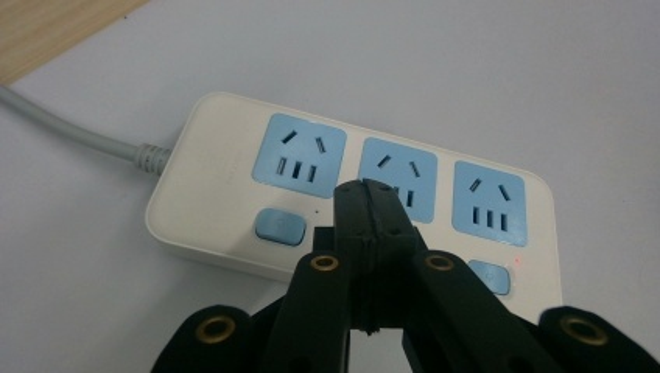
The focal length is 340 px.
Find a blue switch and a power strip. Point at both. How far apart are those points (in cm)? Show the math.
Blue switch: at (280, 224), depth ≈ 12.8 cm
Power strip: at (262, 159), depth ≈ 13.8 cm
Gap across the image ≈ 2.7 cm
Depth gap = 13.8 - 12.8 = 1.0 cm
Distance = √(gap across the image² + depth gap²) = √(2.7² + 1.0²) = 2.9 cm
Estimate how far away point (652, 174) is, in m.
0.208
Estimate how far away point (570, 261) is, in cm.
17.5
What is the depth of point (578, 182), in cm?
19.6
